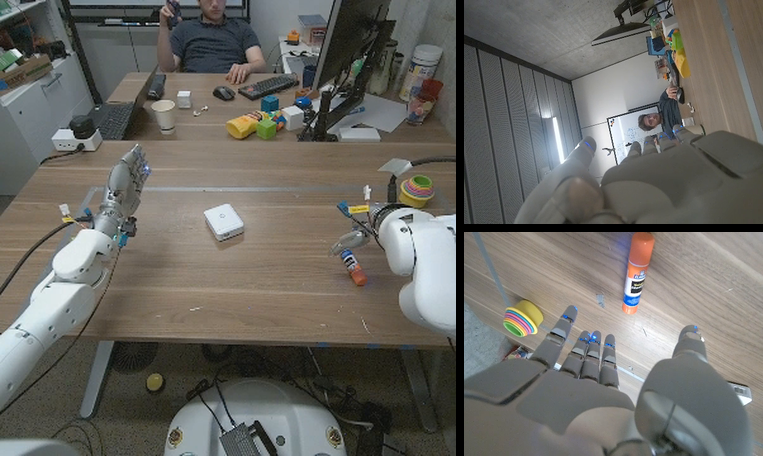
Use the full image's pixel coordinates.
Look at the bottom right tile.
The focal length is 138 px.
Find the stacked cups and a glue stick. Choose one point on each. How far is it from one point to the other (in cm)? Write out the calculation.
Stacked cups: at (522, 318), depth ≈ 33.7 cm
Glue stick: at (636, 272), depth ≈ 17.9 cm
Gap in the image plane ≈ 25.4 cm
Depth gap = 33.7 − 17.9 = 15.8 cm
Straight-line distance = √(gap in the image plane² + depth gap²) = √(25.4² + 15.8²) = 29.9 cm
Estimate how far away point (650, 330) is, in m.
0.282
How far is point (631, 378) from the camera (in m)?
0.481
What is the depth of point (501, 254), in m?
0.280
